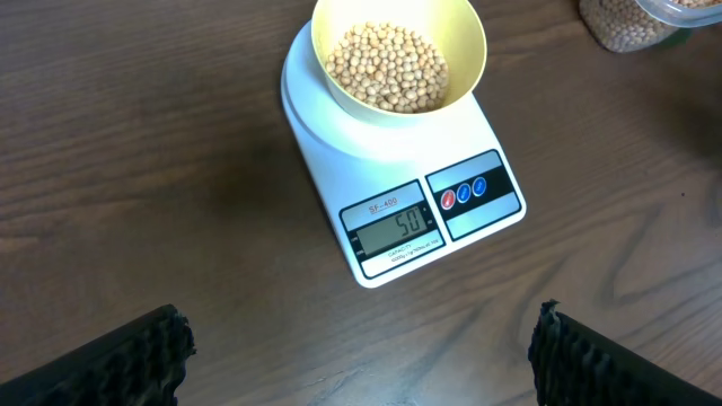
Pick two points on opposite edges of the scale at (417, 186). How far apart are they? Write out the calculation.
Physical size ≈ 14.8 cm
Opposite edges: (309, 169), (473, 98)
Size in the image = sqrt((473 - 309)^2 + (169 - 98)^2) = 179 px
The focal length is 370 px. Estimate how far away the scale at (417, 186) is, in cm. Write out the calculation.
Depth = focal length * physical size / size in the image = 370 * 14.8 / 179 = 30.6 cm
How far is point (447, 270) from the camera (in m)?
0.289
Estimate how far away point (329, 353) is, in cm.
26.2
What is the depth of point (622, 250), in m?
0.313
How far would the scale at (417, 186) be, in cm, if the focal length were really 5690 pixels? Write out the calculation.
Depth = focal length * physical size / size in the image = 5690 * 14.8 / 179 = 470.5 cm
